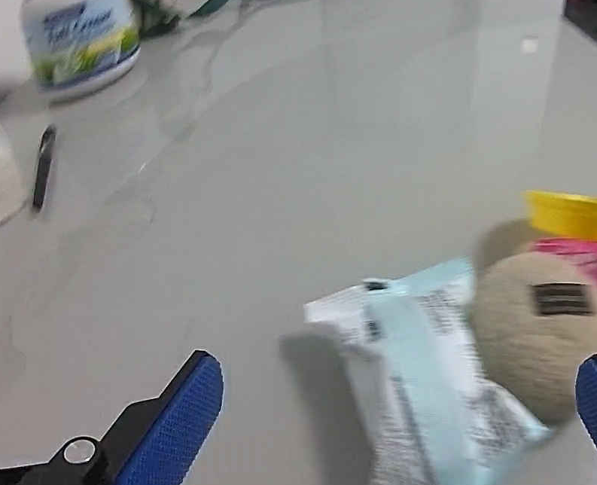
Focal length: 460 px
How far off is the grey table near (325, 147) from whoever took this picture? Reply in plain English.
The distance between the lens and the grey table near (325, 147) is 0.336 m.

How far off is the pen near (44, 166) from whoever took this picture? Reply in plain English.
The distance between the lens and the pen near (44, 166) is 0.366 m.

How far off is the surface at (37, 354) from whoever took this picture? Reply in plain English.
The distance between the lens and the surface at (37, 354) is 0.231 m.

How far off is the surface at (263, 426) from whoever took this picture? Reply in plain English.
The distance between the lens and the surface at (263, 426) is 0.188 m.

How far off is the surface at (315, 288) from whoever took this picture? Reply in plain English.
The distance between the lens and the surface at (315, 288) is 0.240 m.

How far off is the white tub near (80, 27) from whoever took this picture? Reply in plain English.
The distance between the lens and the white tub near (80, 27) is 0.438 m.

